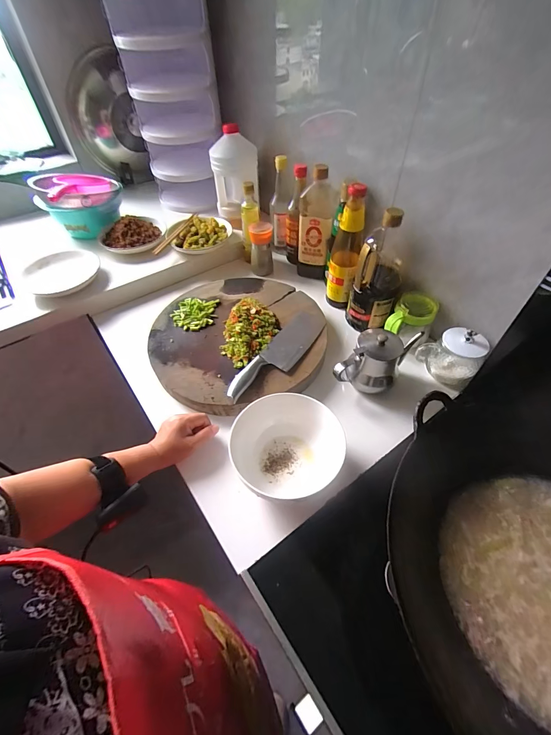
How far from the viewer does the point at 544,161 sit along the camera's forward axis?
0.47 m

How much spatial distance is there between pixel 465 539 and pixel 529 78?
0.60 meters

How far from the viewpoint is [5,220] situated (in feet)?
3.27

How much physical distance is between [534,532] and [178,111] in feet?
4.18

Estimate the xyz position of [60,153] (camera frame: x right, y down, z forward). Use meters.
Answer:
(-0.706, -0.702, 1.083)

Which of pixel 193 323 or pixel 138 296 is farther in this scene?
pixel 138 296

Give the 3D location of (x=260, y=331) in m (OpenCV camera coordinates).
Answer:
(-0.032, -0.075, 0.691)

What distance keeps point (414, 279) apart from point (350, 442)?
1.370 feet

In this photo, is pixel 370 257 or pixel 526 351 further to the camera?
pixel 370 257

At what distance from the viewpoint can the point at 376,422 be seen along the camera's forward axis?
0.60 meters

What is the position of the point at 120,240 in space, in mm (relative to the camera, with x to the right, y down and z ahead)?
(-408, -334, 867)

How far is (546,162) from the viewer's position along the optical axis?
0.47 metres

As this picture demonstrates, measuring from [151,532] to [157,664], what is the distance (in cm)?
112.4

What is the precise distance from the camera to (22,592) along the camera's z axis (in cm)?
21.7

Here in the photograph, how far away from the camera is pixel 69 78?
0.99m

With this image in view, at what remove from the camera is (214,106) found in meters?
0.92

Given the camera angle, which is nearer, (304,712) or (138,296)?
(304,712)

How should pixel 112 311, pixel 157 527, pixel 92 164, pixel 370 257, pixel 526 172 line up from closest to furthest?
1. pixel 526 172
2. pixel 370 257
3. pixel 112 311
4. pixel 92 164
5. pixel 157 527

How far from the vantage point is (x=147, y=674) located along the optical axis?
0.24 m

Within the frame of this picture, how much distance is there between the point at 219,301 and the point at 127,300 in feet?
0.84

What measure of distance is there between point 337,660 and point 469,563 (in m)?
0.39

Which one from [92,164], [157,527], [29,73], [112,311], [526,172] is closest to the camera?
[526,172]

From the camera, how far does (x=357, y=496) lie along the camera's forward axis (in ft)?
2.34
